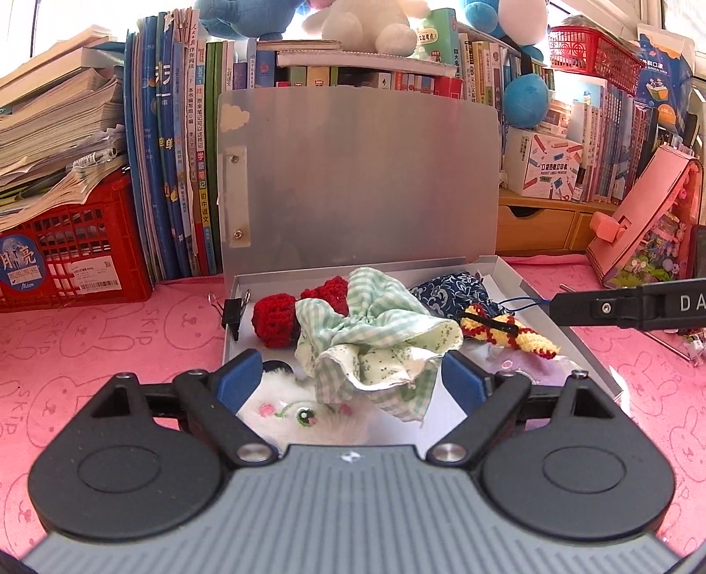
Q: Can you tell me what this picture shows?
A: A gripper reaches toward an open box of cloth and fluffy items on a pink table, with books, baskets and plush toys behind it.
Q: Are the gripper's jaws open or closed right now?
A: They are open
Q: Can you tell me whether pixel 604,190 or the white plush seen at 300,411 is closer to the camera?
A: the white plush seen at 300,411
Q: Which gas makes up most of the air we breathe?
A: Nitrogen
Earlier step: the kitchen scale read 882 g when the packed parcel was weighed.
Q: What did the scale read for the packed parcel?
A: The scale read 882 g.
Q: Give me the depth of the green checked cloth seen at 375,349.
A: 14.7 cm
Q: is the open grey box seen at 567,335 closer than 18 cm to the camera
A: nope
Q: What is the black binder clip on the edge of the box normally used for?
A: Holding papers together
